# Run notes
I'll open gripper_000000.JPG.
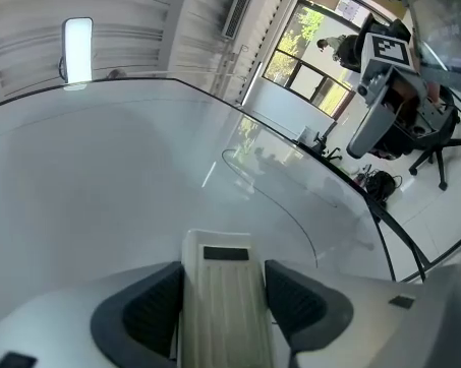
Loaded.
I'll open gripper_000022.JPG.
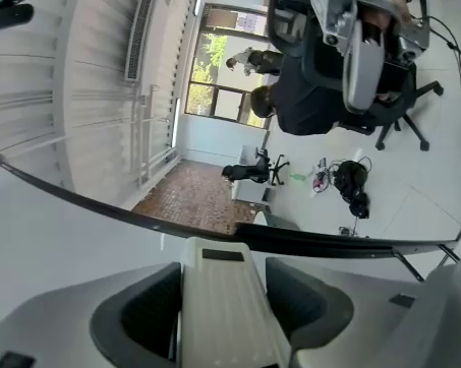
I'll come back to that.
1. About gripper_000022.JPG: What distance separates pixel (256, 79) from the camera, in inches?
Roughly 171.5in.
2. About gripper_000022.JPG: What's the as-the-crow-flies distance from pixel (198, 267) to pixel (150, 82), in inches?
Roughly 125.6in.
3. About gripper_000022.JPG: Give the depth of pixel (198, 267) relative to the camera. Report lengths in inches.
Roughly 3.7in.
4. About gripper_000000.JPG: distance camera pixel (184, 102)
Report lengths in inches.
Roughly 16.8in.
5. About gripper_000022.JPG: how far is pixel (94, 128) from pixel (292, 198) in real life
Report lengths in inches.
Roughly 128.2in.
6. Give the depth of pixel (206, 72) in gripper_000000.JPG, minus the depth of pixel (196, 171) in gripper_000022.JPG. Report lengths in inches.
-82.6in.
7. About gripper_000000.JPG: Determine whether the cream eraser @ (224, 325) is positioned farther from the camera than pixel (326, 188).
Nope.
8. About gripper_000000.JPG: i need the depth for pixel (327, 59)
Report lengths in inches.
Roughly 139.1in.
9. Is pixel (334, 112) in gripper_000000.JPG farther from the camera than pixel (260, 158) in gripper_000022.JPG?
Yep.
